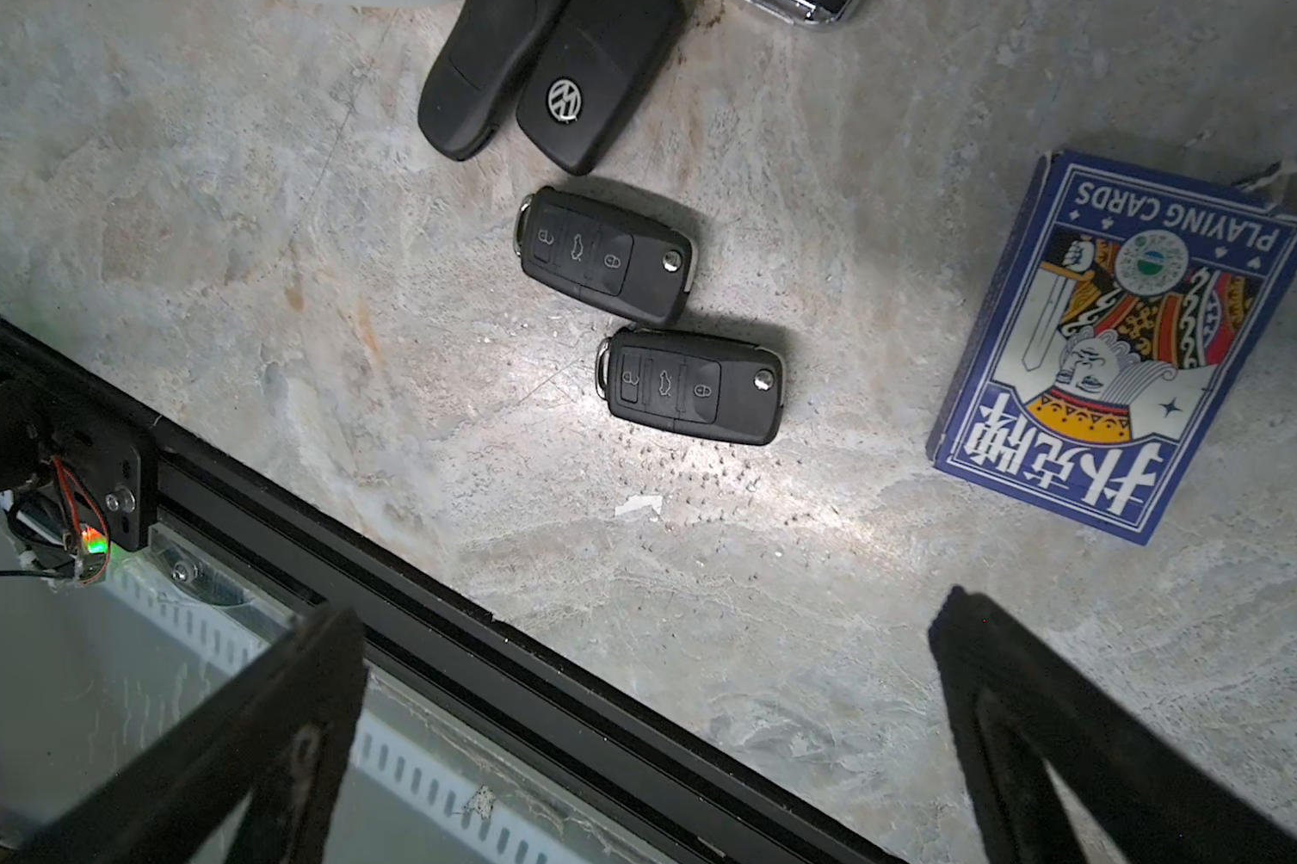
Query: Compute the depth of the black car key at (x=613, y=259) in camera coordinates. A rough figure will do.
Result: It's roughly 8 inches from the lens.
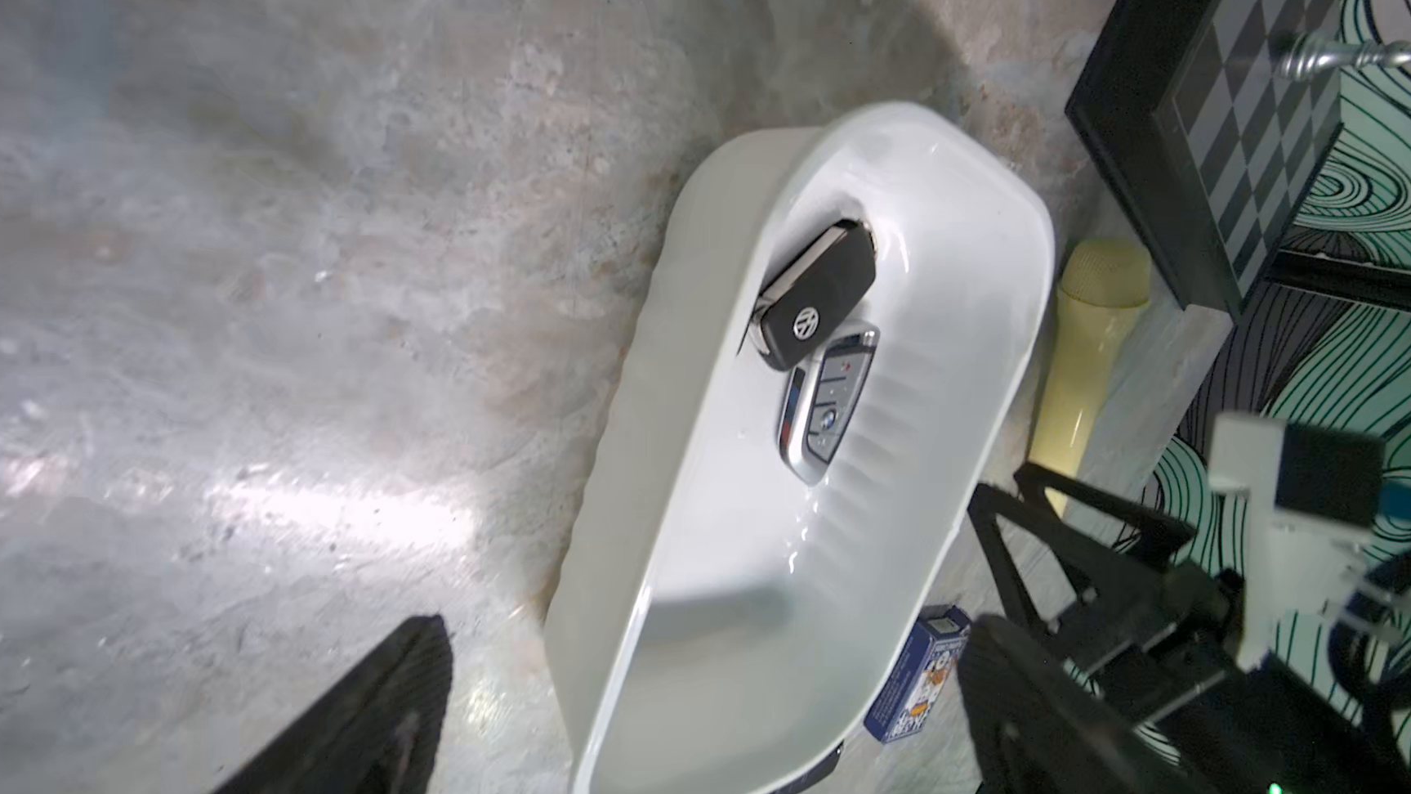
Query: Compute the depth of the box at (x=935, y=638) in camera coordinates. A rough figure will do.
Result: It's roughly 16 inches from the lens.
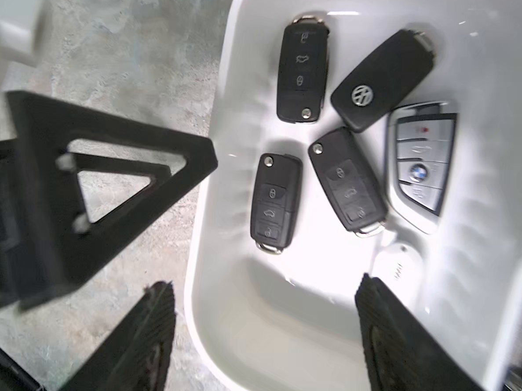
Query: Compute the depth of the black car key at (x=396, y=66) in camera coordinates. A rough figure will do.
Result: It's roughly 7 inches from the lens.
